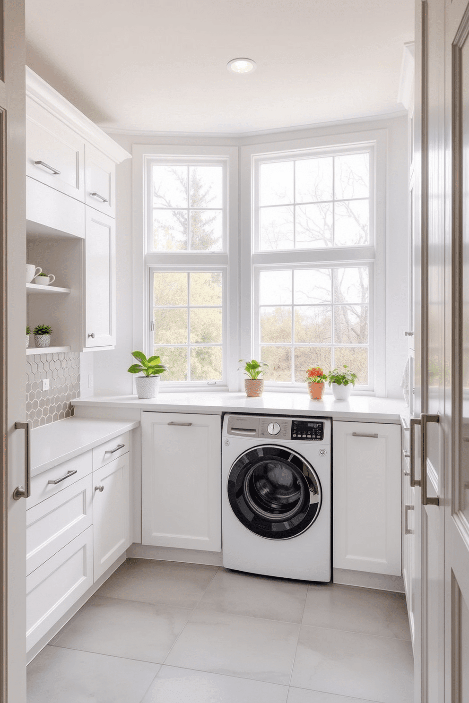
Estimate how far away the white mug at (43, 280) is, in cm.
241.2
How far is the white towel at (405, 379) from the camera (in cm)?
274.0
